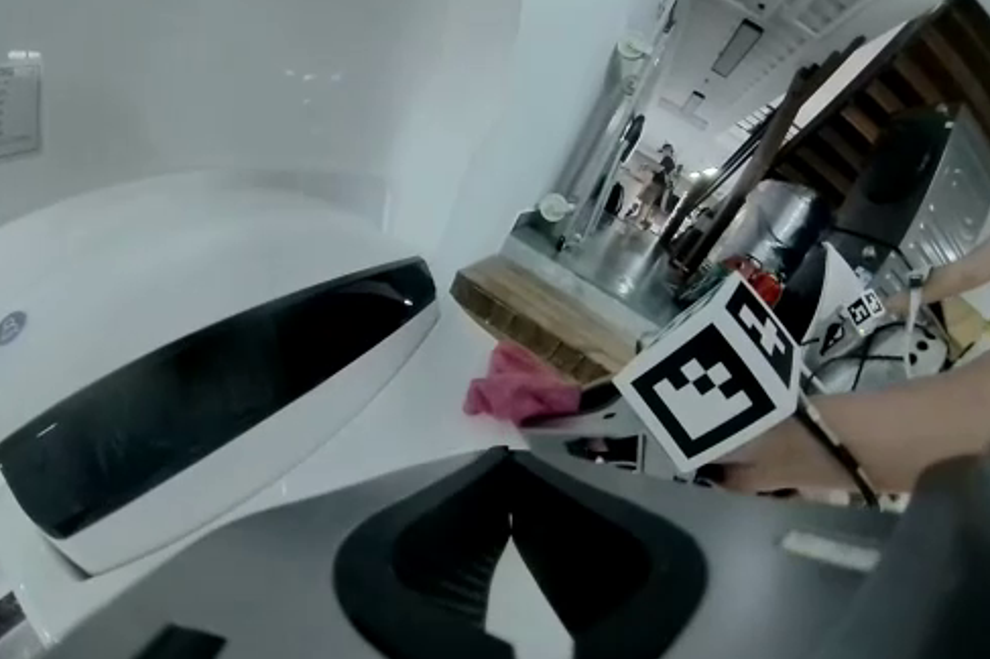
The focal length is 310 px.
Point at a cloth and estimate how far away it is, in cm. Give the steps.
Position in the image: (513, 385)
Opposite edges: (480, 376), (581, 400)
Size in the image = √((581 − 480)² + (400 − 376)²) = 104 px
Physical size ≈ 8.6 cm
Depth = focal length × physical size / size in the image = 310 × 8.6 / 104 = 25.6 cm
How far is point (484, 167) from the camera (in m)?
0.76
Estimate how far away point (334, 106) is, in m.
0.19
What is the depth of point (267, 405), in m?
0.13
